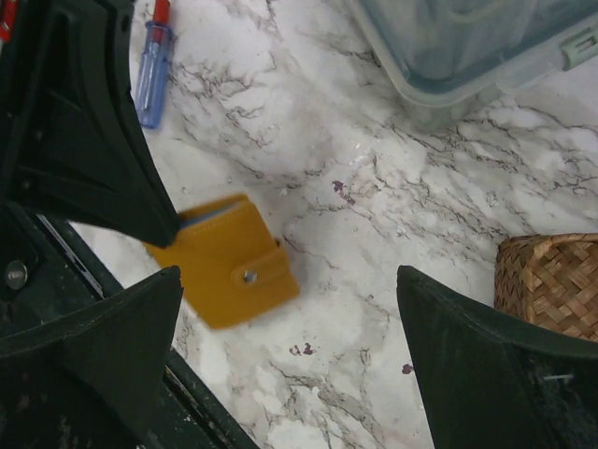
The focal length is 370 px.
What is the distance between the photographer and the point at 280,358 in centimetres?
30.7

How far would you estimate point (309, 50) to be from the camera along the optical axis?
0.31 meters

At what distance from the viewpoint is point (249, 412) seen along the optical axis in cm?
31.3

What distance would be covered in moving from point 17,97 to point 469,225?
0.896ft

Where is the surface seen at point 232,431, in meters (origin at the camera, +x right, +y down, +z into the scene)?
(-0.061, 0.180, 0.319)

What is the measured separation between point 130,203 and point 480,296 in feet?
0.79

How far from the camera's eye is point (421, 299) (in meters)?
0.12

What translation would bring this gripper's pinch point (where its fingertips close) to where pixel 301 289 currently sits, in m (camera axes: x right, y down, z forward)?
(0.005, 0.032, 0.155)

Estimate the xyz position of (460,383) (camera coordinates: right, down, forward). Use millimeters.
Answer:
(38, 38, 88)

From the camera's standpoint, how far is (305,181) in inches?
12.09

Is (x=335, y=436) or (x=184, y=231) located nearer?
(x=184, y=231)

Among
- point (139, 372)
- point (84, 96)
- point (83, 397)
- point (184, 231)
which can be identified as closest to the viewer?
point (83, 397)

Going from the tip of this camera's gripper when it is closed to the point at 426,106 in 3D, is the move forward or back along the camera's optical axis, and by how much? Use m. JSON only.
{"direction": "forward", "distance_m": 0.027}

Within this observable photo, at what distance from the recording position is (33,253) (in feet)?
1.25

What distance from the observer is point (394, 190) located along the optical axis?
0.941 ft

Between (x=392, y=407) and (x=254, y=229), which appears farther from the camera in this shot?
(x=392, y=407)

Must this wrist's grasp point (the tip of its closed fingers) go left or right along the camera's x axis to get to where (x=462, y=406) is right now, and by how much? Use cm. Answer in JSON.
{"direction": "right", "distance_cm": 4.4}

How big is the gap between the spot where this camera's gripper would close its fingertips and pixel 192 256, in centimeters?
9.6

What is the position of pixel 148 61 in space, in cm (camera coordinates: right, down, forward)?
(-14.2, -15.3, 33.6)

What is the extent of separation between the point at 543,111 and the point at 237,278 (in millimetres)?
246

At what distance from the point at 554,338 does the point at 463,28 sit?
122mm

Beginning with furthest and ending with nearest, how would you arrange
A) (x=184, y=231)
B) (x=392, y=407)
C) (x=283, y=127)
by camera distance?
(x=283, y=127)
(x=392, y=407)
(x=184, y=231)

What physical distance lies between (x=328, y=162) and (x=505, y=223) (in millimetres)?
141

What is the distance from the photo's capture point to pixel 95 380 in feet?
0.29

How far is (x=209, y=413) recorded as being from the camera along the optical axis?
0.33 meters

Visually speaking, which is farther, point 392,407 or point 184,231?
point 392,407

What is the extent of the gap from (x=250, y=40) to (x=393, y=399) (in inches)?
12.79
